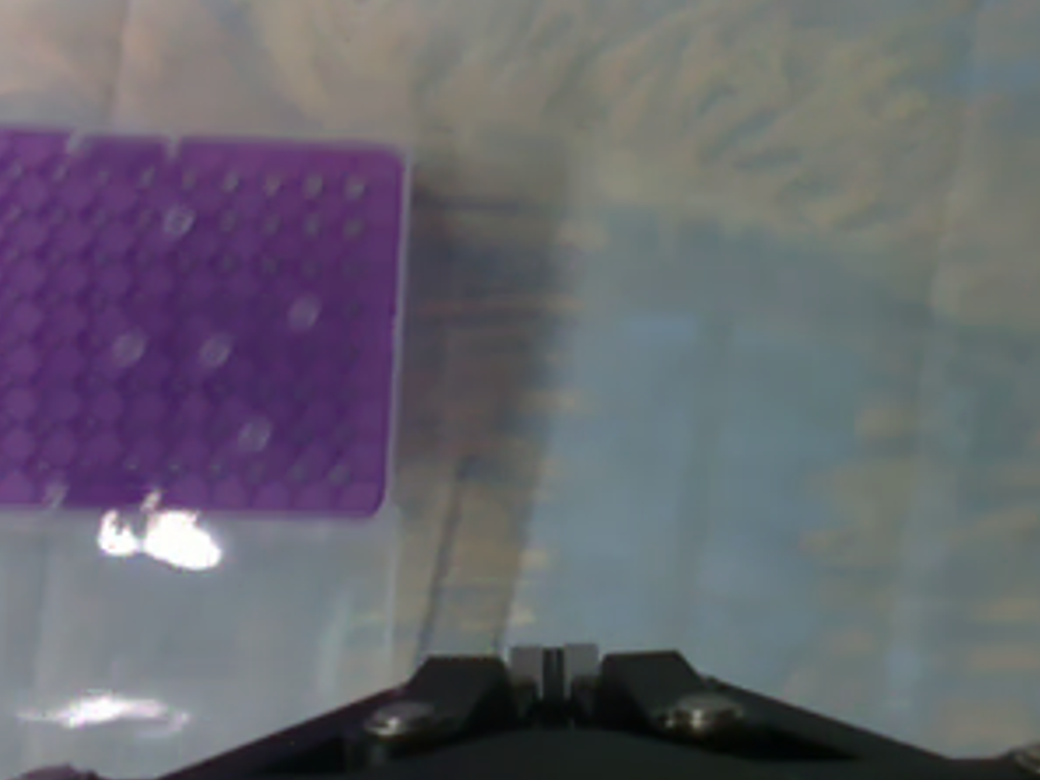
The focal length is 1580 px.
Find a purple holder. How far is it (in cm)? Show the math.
Position in the image: (110, 302)
Opposite edges: (99, 504), (117, 138)
Size in the image = sqrt((117 - 99)^2 + (504 - 138)^2) = 366 px
True size ≈ 7.8 cm
Depth = focal length * true size / size in the image = 1580 * 7.8 / 366 = 33.7 cm
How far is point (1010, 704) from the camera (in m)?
0.40
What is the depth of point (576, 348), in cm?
39.0
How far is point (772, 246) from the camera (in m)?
0.39
